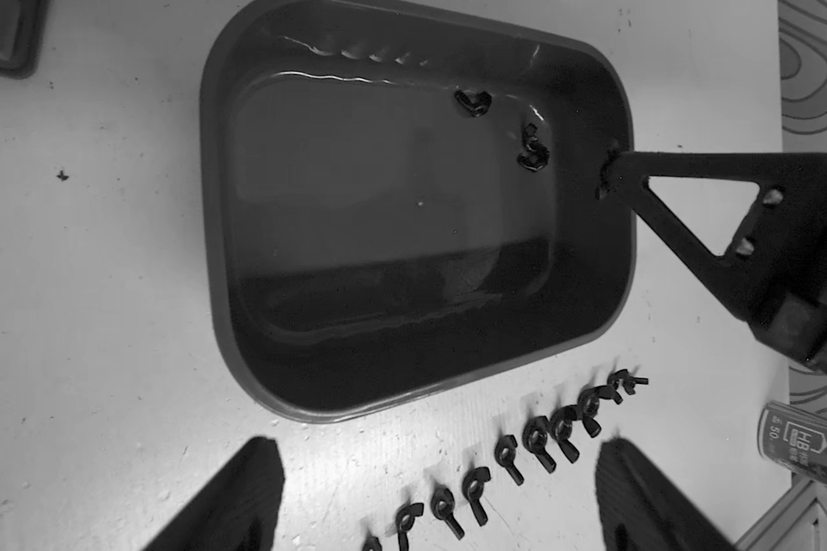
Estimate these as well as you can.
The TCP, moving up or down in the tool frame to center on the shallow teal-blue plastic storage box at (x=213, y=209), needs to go 20 mm up.
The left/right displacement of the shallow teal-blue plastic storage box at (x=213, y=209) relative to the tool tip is 78 mm to the left.
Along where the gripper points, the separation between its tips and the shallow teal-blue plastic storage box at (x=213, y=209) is 76 mm.
